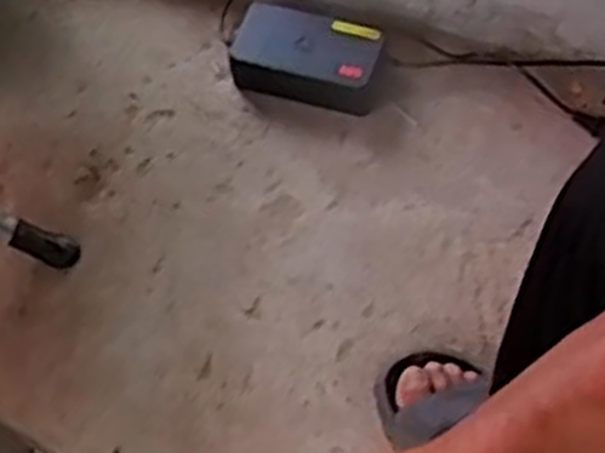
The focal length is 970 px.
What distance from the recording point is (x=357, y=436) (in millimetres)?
910

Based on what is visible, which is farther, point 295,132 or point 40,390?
point 295,132

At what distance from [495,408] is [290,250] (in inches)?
23.32

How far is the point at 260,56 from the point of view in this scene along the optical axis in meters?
1.058

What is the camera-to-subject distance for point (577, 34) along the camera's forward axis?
105.7 cm

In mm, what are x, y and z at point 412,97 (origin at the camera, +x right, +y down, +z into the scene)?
(123, -145, 1080)

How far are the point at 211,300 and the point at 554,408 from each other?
0.605 metres

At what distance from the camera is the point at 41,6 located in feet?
3.758

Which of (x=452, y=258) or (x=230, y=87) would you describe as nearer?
(x=452, y=258)

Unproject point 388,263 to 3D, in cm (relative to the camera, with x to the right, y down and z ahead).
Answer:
(8.6, 3.6, 98.8)

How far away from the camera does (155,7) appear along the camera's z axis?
1148 mm

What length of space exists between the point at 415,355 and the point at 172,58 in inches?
17.48

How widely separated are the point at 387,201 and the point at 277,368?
0.701ft

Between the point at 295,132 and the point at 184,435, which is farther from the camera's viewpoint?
the point at 295,132

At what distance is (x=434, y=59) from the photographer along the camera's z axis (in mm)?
1092

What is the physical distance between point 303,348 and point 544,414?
0.565m

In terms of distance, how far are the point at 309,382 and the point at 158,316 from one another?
162 mm

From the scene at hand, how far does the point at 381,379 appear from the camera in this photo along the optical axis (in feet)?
2.995

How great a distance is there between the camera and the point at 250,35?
1.055 metres

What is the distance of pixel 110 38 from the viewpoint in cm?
112.1

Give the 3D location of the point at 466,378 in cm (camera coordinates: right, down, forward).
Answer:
(14.6, 13.5, 89.3)
